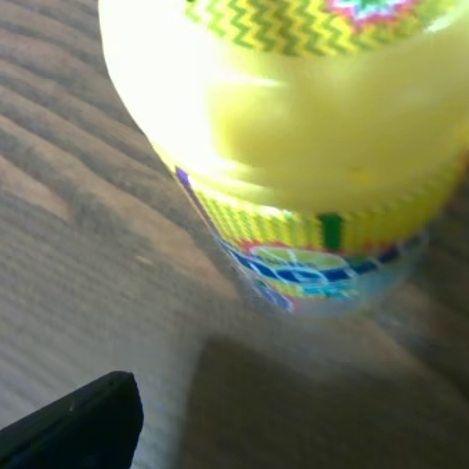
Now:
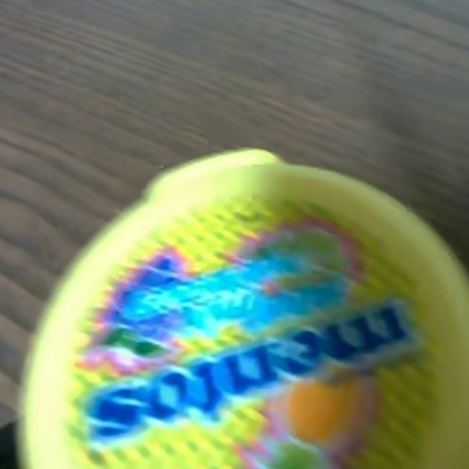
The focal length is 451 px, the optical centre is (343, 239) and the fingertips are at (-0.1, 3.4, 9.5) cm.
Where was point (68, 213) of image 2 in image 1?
[98, 51]
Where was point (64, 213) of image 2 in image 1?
[94, 51]
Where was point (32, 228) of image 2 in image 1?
[63, 64]
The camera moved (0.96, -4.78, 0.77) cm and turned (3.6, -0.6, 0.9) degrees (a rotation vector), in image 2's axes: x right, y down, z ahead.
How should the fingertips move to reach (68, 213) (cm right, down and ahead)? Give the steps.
In image 1: (98, 51)
Lens distortion: small
Corrected for the turn = (98, 51) rotated by (-3.6, 0.6, -0.9) degrees = (107, 88)
Parallax in y = 88 − 213 = -125 px
Pixels from centre = 88 − 239 = -151 px
Depth = (focal length × move down − pixels from centre × move ahead) ÷ parallax = (451 × (-4.78) − (-151) × 0.77) ÷ (-125) = (-2155.78 − (-116.27)) ÷ (-125) = -2039.51 ÷ (-125) = 16.3 cm
Right of the camera ≈ -10.1 cm
Down from the camera ≈ -0.9 cm
Offset = (right, down, depth) − fingertips = (-10.1, -0.9, 16.3) − (-0.1, 3.4, 9.5) = (-10.0, -4.3, 6.8) cm
Between the fingers? no
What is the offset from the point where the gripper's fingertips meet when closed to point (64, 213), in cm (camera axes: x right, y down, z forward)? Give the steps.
In image 1: (94, 51)
Lens distortion: small
Corrected for the turn = (94, 51) rotated by (-3.6, 0.6, -0.9) degrees = (103, 88)
Parallax in y = 88 − 213 = -125 px
Pixels from centre = 88 − 239 = -151 px
Depth = (focal length × move down − pixels from centre × move ahead) ÷ parallax = (451 × (-4.78) − (-151) × 0.77) ÷ (-125) = (-2155.78 − (-116.27)) ÷ (-125) = -2039.51 ÷ (-125) = 16.3 cm
Right of the camera = (x − centre x) × depth ÷ focal length = (64 − 343) × 16.3 ÷ 451 = -10.1 cm
Down from the camera = (y − centre y) × depth ÷ focal length = (213 − 239) × 16.3 ÷ 451 = -0.9 cm
Offset = (right, down, depth) − fingertips = (-10.1, -0.9, 16.3) − (-0.1, 3.4, 9.5) = (-10.0, -4.3, 6.8) cm
Between the fingers? no
